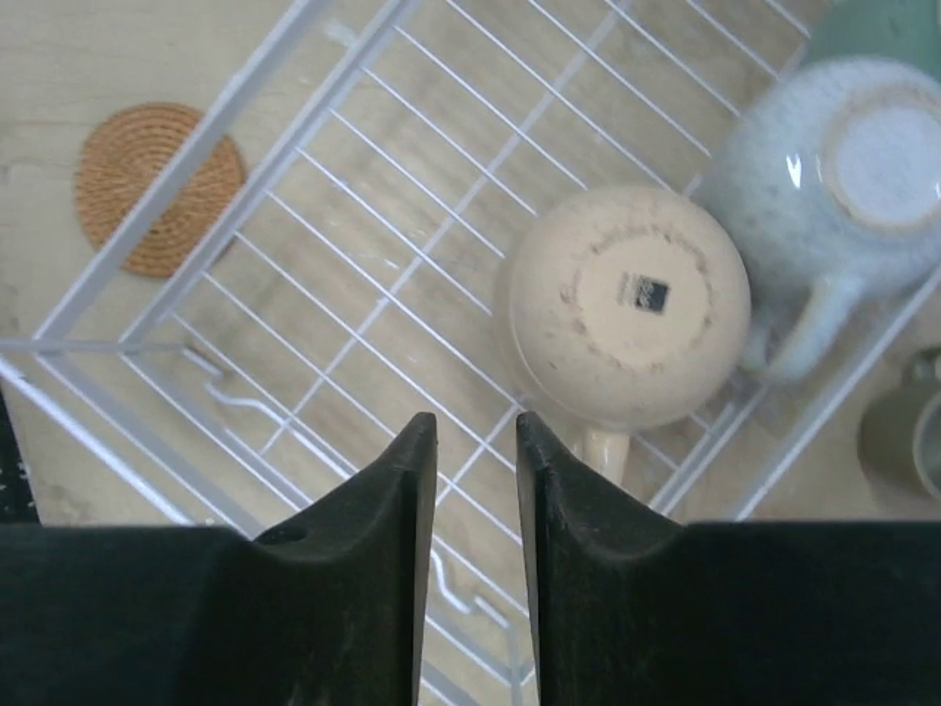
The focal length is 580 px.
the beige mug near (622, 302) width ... 10.0 cm.
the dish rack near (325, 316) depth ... 33.3 cm.
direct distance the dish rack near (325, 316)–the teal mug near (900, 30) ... 30.2 cm.
